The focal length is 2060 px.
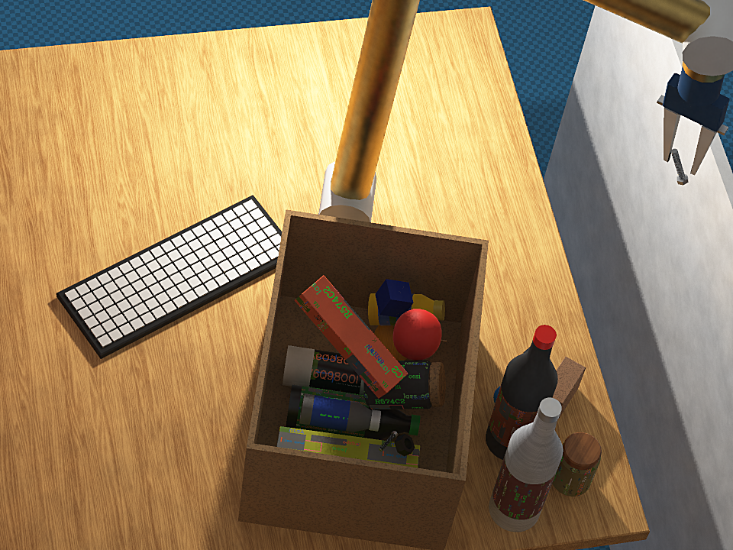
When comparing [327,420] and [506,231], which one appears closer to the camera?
[327,420]

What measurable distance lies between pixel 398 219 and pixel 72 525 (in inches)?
28.99

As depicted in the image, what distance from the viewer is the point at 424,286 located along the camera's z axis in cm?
311.8

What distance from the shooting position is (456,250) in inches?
119.31

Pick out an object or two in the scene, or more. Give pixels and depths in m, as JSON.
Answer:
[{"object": "block", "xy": [394, 298], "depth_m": 3.010}, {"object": "bolt", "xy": [679, 167], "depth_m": 2.973}]

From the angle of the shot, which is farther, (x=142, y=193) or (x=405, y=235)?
(x=142, y=193)

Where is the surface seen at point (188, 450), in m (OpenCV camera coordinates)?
(-0.260, 0.257, 3.022)

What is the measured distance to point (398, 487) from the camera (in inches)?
111.38

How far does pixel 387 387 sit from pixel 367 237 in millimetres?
250

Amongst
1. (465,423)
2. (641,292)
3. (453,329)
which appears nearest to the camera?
(465,423)

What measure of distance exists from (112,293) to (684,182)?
0.876m

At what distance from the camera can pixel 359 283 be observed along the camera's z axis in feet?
10.267

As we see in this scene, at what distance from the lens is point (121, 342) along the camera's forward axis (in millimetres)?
3094

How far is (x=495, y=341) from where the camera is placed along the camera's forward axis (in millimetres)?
3181

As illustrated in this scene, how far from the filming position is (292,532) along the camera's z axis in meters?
2.966

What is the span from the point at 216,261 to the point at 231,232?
6.2 cm

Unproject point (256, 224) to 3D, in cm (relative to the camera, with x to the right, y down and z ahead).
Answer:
(-17.2, -8.0, 323.8)

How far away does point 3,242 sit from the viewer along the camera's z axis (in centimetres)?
318.7
